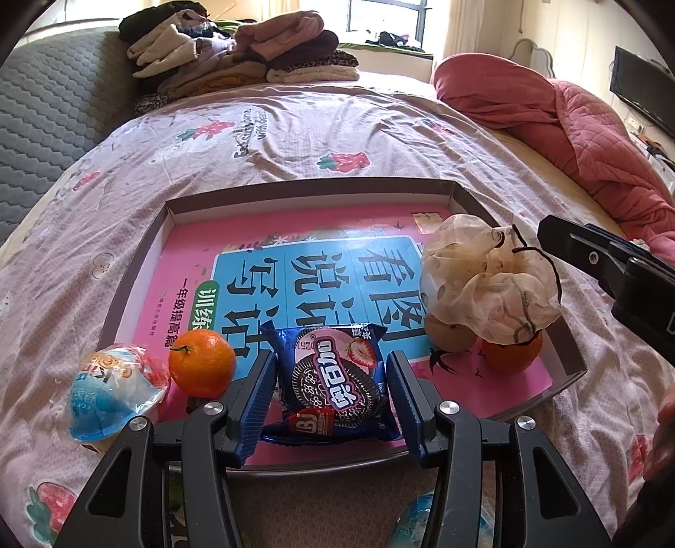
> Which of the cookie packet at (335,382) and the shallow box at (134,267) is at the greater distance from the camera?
shallow box
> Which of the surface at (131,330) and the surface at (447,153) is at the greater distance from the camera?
surface at (447,153)
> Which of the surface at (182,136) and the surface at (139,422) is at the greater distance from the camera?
surface at (182,136)
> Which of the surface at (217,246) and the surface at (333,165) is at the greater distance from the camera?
surface at (333,165)
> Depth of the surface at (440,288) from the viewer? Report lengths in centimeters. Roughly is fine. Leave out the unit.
14
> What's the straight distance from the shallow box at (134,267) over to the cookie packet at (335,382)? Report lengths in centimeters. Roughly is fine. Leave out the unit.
17
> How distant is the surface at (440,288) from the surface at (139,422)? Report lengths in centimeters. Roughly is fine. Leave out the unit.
15
